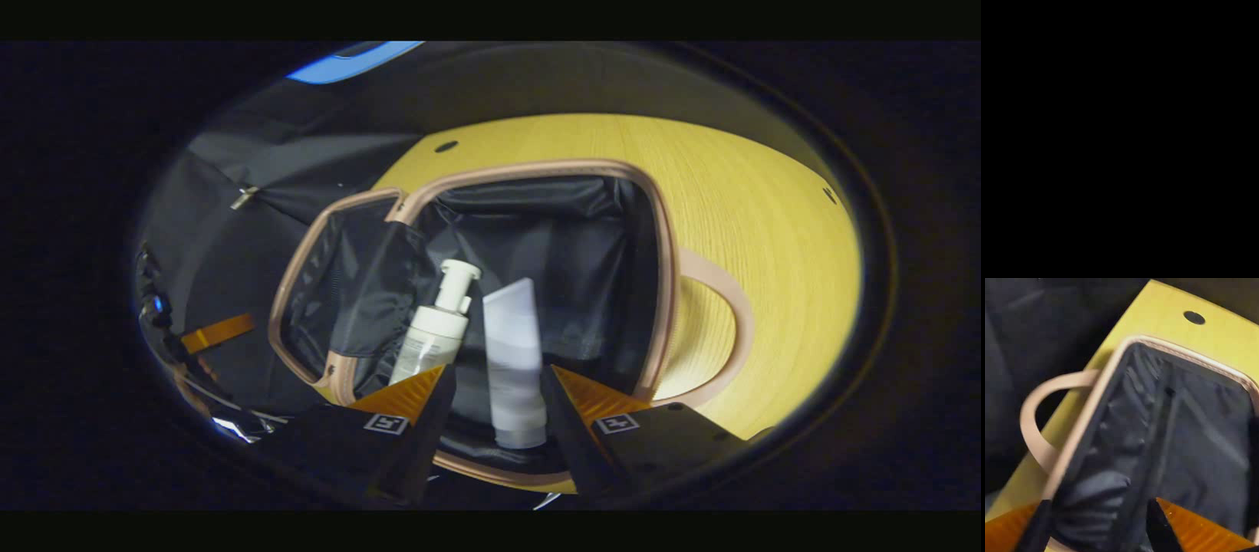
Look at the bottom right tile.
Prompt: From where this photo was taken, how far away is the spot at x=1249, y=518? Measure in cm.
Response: 23.3cm

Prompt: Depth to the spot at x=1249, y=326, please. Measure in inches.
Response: 22.2in

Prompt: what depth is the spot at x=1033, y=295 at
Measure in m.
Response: 0.465m

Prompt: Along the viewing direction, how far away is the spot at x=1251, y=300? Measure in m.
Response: 0.511m

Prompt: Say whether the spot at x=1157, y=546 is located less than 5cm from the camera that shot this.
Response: no

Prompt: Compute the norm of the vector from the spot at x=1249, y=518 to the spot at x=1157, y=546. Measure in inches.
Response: 7.2in

